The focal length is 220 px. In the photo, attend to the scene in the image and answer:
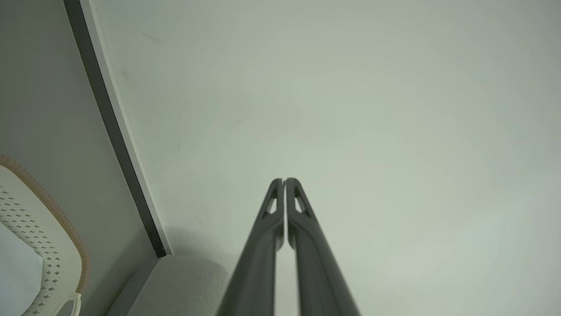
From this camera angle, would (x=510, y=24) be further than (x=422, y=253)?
No

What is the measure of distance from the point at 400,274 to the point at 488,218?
39.1 cm

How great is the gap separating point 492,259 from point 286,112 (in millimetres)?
1044

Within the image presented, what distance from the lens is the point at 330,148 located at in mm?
635

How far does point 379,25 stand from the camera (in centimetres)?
49.7

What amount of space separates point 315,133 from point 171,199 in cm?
52.6

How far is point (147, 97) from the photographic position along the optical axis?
572 mm

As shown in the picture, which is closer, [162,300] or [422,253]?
[162,300]

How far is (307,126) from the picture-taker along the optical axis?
0.604m

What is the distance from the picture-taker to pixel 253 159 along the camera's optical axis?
65.2 cm

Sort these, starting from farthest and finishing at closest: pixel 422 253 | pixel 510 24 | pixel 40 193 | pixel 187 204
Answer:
pixel 422 253 > pixel 187 204 > pixel 510 24 > pixel 40 193

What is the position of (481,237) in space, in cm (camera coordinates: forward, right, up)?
(78.4, 76.4, -30.1)

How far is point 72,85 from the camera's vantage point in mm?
499

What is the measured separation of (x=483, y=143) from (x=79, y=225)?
3.670ft

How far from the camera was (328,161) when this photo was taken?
0.653 m

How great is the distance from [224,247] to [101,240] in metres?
0.392

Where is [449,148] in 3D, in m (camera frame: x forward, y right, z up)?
(0.627, 0.495, 0.029)

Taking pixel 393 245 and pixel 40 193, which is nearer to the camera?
pixel 40 193

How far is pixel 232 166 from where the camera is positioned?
0.662 m

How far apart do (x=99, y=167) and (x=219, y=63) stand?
1.428ft

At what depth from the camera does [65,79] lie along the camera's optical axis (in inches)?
19.02

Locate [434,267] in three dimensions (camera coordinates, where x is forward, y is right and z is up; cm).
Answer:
(86.3, 64.0, -45.5)

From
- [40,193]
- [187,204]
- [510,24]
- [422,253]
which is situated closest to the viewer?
[40,193]
